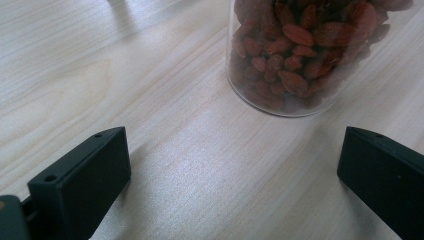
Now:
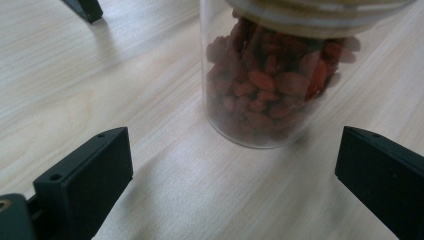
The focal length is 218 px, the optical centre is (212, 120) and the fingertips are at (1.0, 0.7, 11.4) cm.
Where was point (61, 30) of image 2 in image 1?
[75, 0]
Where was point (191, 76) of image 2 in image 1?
[213, 44]
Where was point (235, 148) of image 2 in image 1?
[261, 117]
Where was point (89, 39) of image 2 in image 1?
[105, 8]
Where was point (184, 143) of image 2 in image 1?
[207, 111]
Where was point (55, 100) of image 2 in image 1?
[74, 68]
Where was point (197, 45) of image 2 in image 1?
[219, 13]
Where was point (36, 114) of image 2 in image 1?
[55, 82]
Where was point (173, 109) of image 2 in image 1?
[195, 77]
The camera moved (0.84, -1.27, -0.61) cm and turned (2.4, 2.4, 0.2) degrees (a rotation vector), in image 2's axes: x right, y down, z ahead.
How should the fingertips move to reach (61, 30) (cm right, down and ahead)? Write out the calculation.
Match in image 1: (75, 0)
Lens distortion: small
Without the rotation = (75, 0) rotated by (-2.4, -2.4, -0.2) degrees = (65, 9)
Shift in y = 9 - 30 = -21 px
Pixels from centre = 9 - 120 = -111 px
Depth = (focal length * move down - pixels from centre * move ahead) / shift = (218 * (-1.27) - (-111) * (-0.61)) / (-21) = (-276.86 - 67.71) / (-21) = -344.57 / (-21) = 16.4 cm
Right of the camera = (x - centre x) * depth / focal length = (61 - 212) * 16.4 / 218 = -11.4 cm
Down from the camera = (y - centre y) * depth / focal length = (30 - 120) * 16.4 / 218 = -6.8 cm
Offset = (right, down, depth) - fingertips = (-11.4, -6.8, 16.4) - (1.0, 0.7, 11.4) = (-12.4, -7.5, 5.0) cm
Would closing now pinch that exact spot? no
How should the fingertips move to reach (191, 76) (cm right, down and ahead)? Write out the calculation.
Match in image 1: (213, 44)
Lens distortion: small
Without the rotation = (213, 44) rotated by (-2.4, -2.4, -0.2) degrees = (204, 54)
Shift in y = 54 - 76 = -22 px
Pixels from centre = 54 - 120 = -66 px
Depth = (focal length * move down - pixels from centre * move ahead) / shift = (218 * (-1.27) - (-66) * (-0.61)) / (-22) = (-276.86 - 40.26) / (-22) = -317.12 / (-22) = 14.4 cm
Right of the camera = (x - centre x) * depth / focal length = (191 - 212) * 14.4 / 218 = -1.4 cm
Down from the camera = (y - centre y) * depth / focal length = (76 - 120) * 14.4 / 218 = -2.9 cm
Offset = (right, down, depth) - fingertips = (-1.4, -2.9, 14.4) - (1.0, 0.7, 11.4) = (-2.4, -3.6, 3.0) cm
Would closing now pinch that exact spot? no
